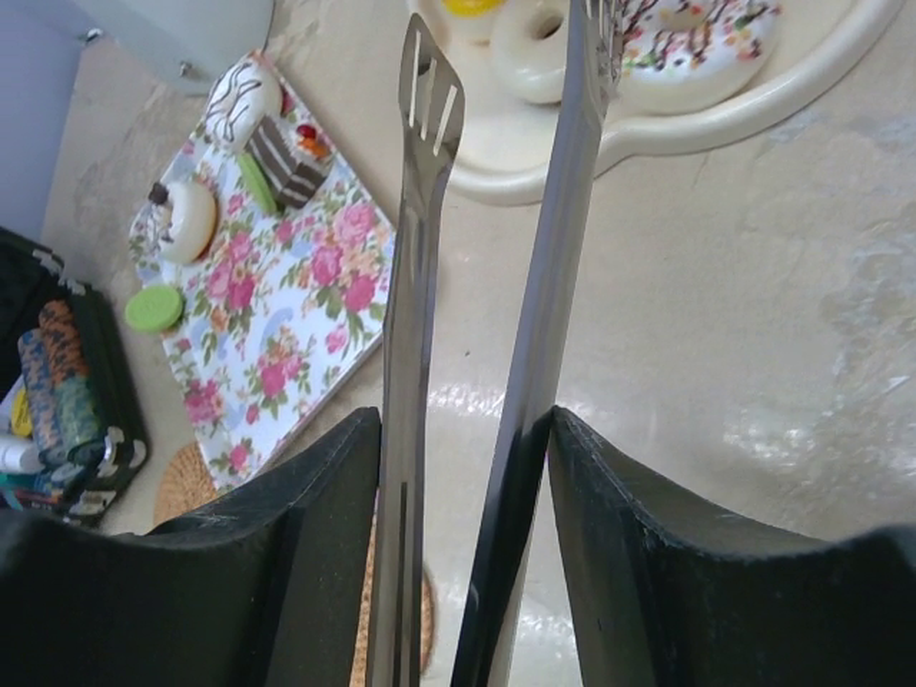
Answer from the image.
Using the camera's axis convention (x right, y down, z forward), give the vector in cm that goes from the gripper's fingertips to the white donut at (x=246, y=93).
(-16.1, -20.7, 25.9)
